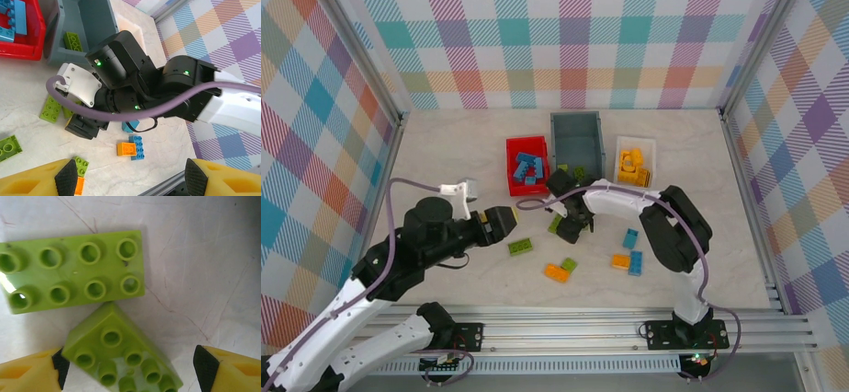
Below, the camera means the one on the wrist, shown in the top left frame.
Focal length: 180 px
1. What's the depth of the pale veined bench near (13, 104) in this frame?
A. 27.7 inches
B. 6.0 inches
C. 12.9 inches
C
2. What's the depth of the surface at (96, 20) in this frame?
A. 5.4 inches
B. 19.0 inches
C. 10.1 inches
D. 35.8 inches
B
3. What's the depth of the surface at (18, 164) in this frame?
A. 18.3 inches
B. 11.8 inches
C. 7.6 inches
B
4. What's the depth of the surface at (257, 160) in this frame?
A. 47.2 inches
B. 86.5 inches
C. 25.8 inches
C
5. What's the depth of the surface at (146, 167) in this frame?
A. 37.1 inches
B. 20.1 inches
B
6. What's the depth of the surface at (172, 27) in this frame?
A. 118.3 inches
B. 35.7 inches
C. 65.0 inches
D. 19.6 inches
B
